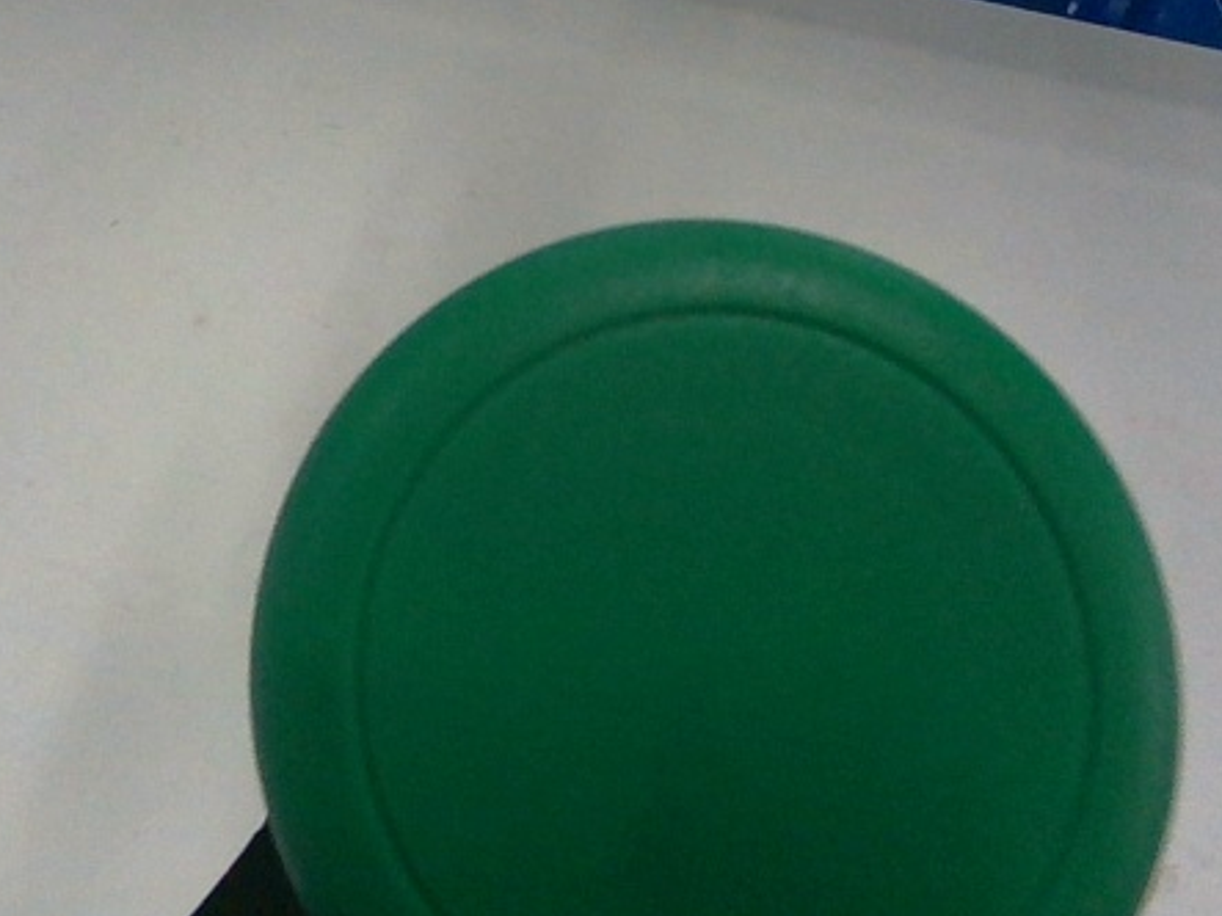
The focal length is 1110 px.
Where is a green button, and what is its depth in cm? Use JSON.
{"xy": [718, 644], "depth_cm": 6.7}
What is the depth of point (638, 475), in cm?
6.9
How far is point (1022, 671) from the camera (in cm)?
6.6
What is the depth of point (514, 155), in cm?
35.1
